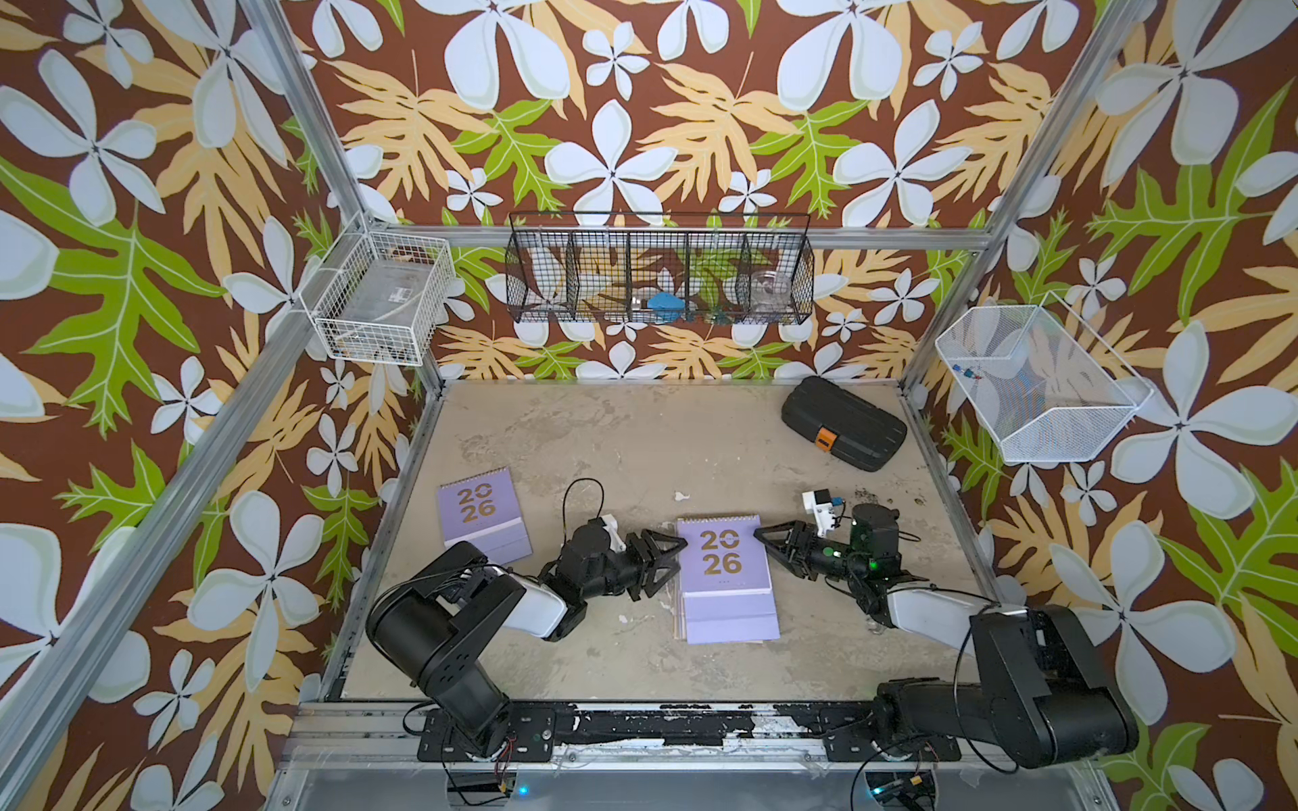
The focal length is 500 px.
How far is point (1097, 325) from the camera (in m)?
0.736
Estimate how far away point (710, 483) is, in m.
1.059
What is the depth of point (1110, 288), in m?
0.720
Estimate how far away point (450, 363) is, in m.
1.229
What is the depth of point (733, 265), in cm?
98.6
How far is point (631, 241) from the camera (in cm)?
94.5
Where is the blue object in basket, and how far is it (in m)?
(668, 309), 0.945 m
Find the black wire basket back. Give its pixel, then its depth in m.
(597, 267), 1.009 m
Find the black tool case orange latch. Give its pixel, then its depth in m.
(860, 433), 1.061 m
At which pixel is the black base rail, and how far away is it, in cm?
(847, 731), 75.6 cm
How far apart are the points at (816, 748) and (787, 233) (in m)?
0.871
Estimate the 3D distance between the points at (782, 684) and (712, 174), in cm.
87.7
